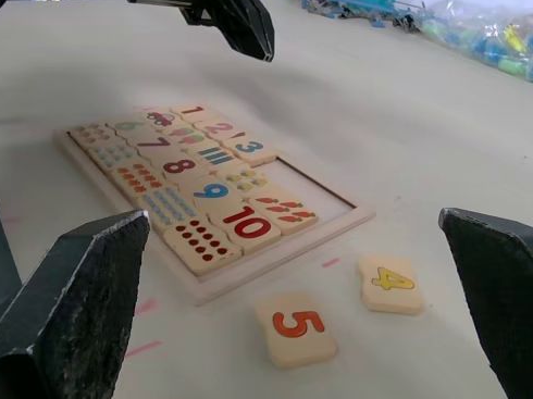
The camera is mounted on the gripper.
**Question:** If someone looks at a mirrored copy of this photo, which side, right or left, should they search for the number tile @ x=391, y=288?
**Answer:** Left.

**Question:** Would someone who claims the number tile @ x=391, y=288 lies left of the image centre be mistaken?
**Answer:** Yes.

